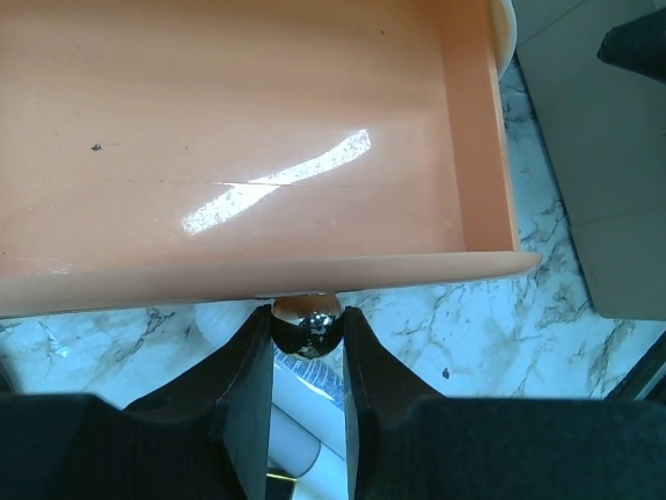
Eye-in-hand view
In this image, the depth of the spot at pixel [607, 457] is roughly 1.2in.
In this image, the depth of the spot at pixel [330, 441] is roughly 12.4in.
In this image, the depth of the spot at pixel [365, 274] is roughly 4.5in.
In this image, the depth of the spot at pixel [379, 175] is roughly 7.5in.
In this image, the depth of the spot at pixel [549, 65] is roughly 18.2in.
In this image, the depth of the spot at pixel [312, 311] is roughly 4.9in.
